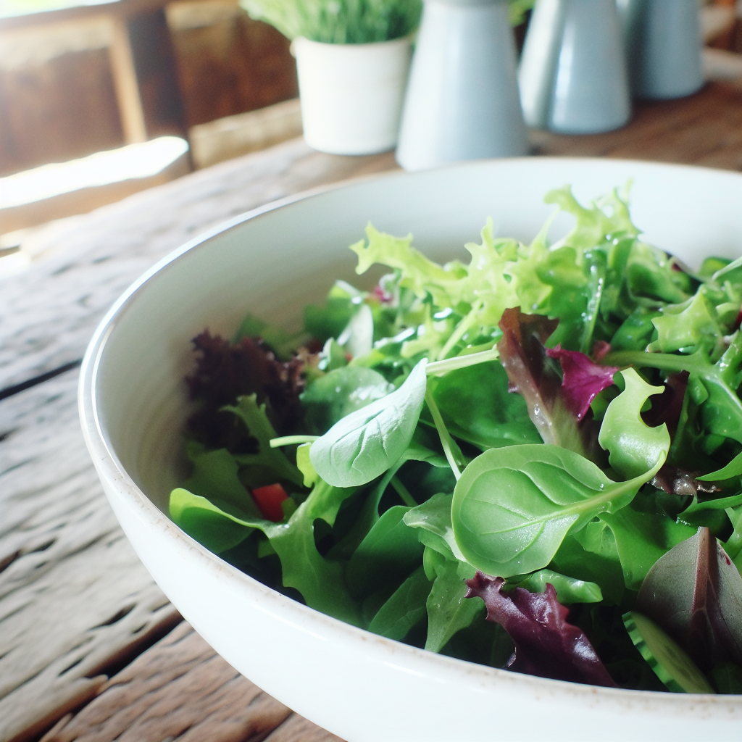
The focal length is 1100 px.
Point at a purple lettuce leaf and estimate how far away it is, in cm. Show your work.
Location: (543, 383)
Opposite edges: (504, 311), (595, 462)
Span in pixels = sqrt((595 - 504)^2 + (462 - 311)^2) = 176 px
Real span: about 5.6 cm
Depth = focal length * real span / span in pixels = 1100 * 5.6 / 176 = 35.0 cm
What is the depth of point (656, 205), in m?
0.506
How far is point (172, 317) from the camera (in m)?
0.425
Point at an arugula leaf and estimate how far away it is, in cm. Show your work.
Location: (530, 505)
Opposite edges: (454, 530), (661, 461)
Span in pixels = sqrt((661 - 454)^2 + (530 - 461)^2) = 218 px
Real span: about 6.3 cm
Depth = focal length * real span / span in pixels = 1100 * 6.3 / 218 = 31.8 cm
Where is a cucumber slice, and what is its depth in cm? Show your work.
Location: (665, 656)
Opposite edges: (624, 614), (701, 692)
Span in pixels = sqrt((701 - 624)^2 + (692 - 614)^2) = 110 px
Real span: about 2.9 cm
Depth = focal length * real span / span in pixels = 1100 * 2.9 / 110 = 29.0 cm
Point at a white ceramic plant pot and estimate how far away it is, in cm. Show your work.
Location: (352, 94)
Opposite edges: (340, 153), (361, 43)
Span in pixels = sqrt((361 - 340)^2 + (153 - 43)^2) = 112 px
Real span: about 7.4 cm
Depth = focal length * real span / span in pixels = 1100 * 7.4 / 112 = 72.7 cm
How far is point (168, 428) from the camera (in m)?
0.404
